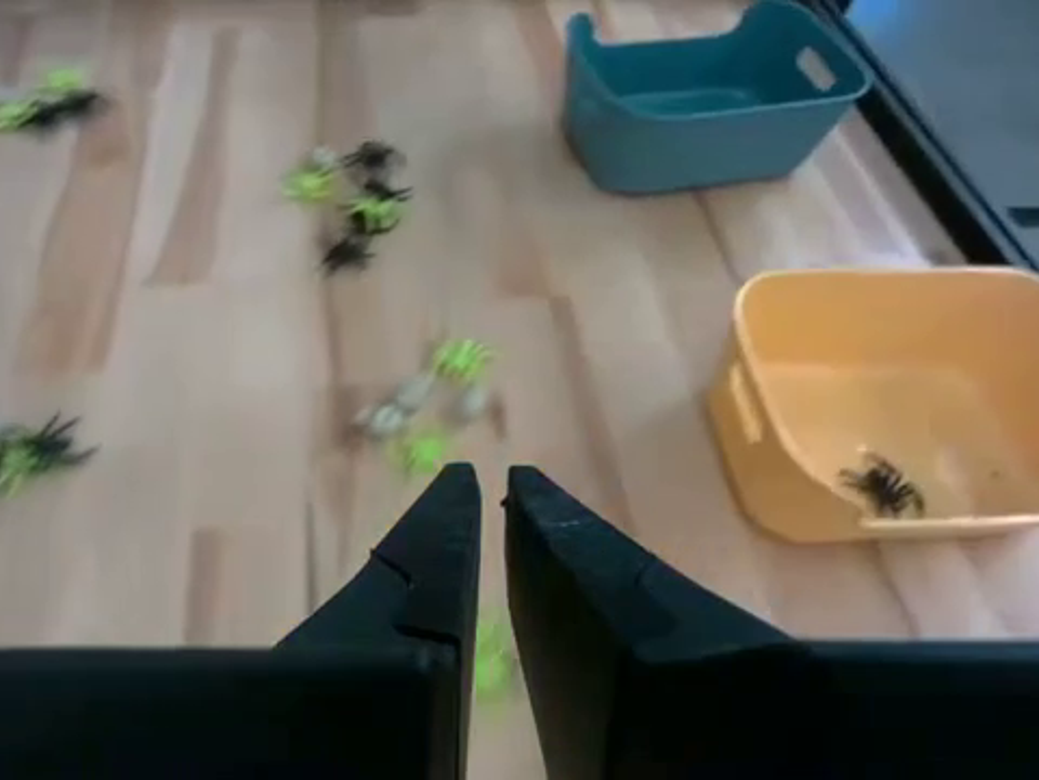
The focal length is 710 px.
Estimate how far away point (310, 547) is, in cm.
27.2
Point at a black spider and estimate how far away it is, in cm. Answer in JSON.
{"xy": [882, 484], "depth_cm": 29.4}
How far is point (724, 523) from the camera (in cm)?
28.6
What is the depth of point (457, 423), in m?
0.306
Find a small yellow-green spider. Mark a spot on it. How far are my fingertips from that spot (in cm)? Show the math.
Where the fingertips would meet: at (505, 502), depth ≈ 10.9 cm
Small yellow-green spider: at (464, 356), depth ≈ 32.4 cm
Ahead = object depth − fingertip depth = 32.4 − 10.9 = 21.5 cm
Right of the fingertips ≈ 0.2 cm
Down from the fingertips ≈ -3.1 cm
Distance = √(ahead² + right² + down²) = √(21.5² + 0.2² + (-3.1)²) = 21.7 cm
